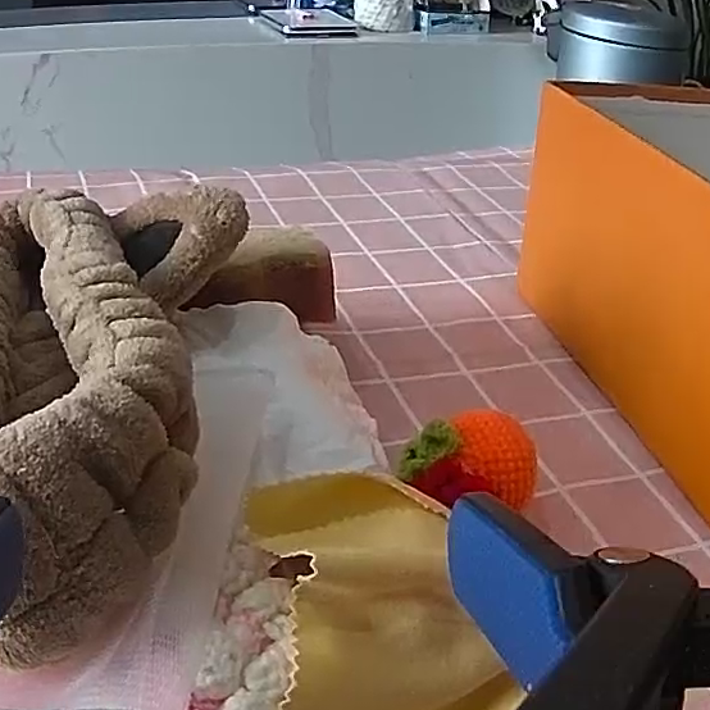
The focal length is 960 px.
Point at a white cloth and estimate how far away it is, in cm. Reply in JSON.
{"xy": [295, 392], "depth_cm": 33.0}
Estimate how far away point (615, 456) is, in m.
0.37
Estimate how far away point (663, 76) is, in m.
1.56
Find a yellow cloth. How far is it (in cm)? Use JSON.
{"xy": [372, 597], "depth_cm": 23.4}
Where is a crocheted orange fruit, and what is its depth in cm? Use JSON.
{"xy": [487, 450], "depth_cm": 31.6}
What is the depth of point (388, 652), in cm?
22.6
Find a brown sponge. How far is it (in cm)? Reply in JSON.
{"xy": [282, 271], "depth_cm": 39.0}
